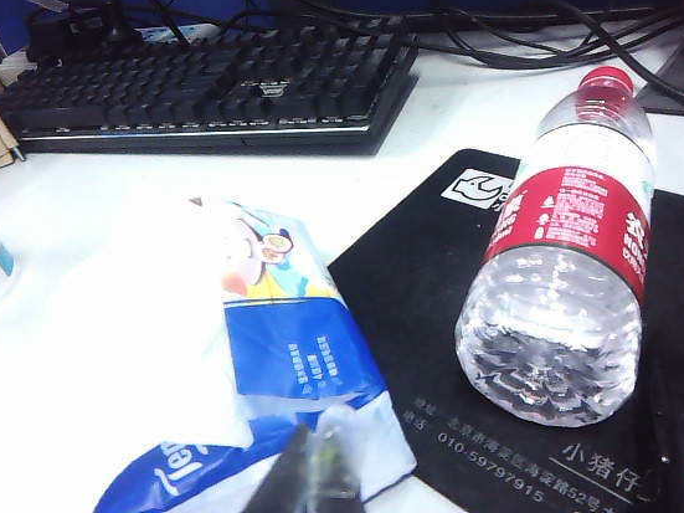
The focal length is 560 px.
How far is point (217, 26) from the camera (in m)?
0.616
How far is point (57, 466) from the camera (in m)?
0.247
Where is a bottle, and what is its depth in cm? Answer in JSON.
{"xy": [549, 326], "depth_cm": 18.4}
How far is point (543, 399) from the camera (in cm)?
20.4
